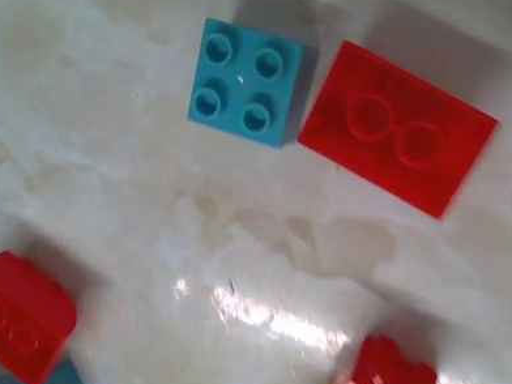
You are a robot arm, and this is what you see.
Pushing the red lego at (x=383, y=123) leftward: does that bring it nearer the image centre? -> yes
A box must be placed so both the red lego at (x=383, y=123) and the blue lego at (x=246, y=68) are to its left in the image. Which one should it sit just beside, the blue lego at (x=246, y=68) or the red lego at (x=383, y=123)? -> the red lego
